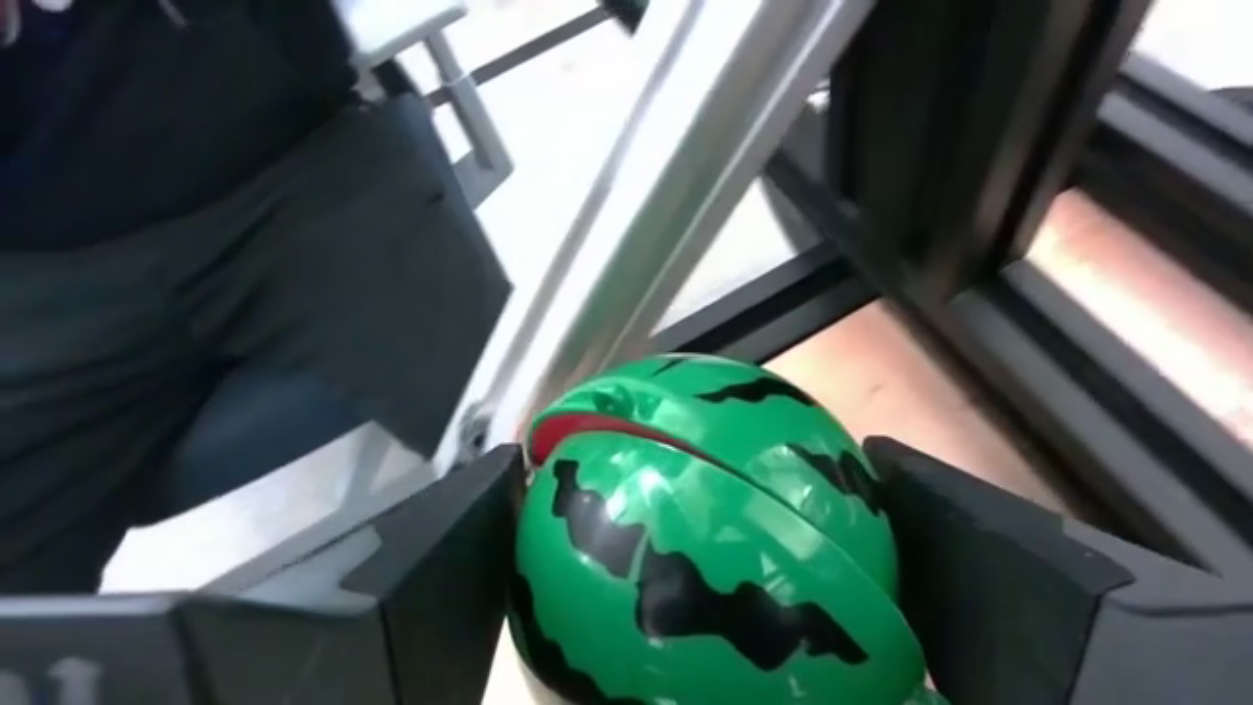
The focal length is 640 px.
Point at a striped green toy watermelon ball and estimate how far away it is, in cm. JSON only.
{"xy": [701, 590], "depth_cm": 6.7}
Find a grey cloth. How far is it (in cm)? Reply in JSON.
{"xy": [327, 277], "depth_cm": 49.7}
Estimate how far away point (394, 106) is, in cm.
53.9
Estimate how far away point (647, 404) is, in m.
0.083
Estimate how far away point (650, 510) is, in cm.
7.1
